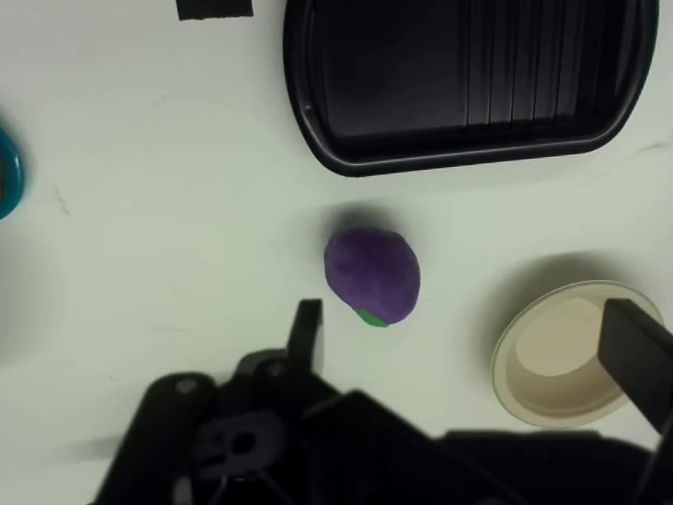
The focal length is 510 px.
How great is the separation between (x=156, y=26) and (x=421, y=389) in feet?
1.257

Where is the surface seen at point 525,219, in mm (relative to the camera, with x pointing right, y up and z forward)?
(162, 28, 433)

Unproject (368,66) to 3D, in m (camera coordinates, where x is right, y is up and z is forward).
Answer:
(0.023, 0.132, 0.364)

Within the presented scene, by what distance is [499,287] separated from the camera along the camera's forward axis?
460 millimetres

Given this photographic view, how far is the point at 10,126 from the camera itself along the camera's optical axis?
37.5cm

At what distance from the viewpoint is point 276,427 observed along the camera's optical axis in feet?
0.360

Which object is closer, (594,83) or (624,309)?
(624,309)

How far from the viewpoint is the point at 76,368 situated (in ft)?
1.529

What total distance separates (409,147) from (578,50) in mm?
141

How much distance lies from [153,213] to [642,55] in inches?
15.08

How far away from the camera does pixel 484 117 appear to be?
0.384 meters

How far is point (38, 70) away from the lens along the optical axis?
1.184 ft

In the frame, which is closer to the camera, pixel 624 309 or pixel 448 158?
pixel 624 309

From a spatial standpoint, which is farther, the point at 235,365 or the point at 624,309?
the point at 235,365

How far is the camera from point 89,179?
0.395m

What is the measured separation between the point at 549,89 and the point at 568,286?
0.527 ft

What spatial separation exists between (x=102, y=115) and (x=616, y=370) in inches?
14.31

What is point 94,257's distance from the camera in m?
0.422

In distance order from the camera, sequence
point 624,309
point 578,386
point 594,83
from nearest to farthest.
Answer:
1. point 624,309
2. point 594,83
3. point 578,386

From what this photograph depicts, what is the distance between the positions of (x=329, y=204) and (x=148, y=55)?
0.167m

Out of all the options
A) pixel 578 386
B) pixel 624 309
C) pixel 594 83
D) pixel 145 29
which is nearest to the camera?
pixel 624 309

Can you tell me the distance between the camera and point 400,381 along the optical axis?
497mm

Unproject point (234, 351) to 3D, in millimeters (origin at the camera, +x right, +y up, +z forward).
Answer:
(-92, -90, 470)
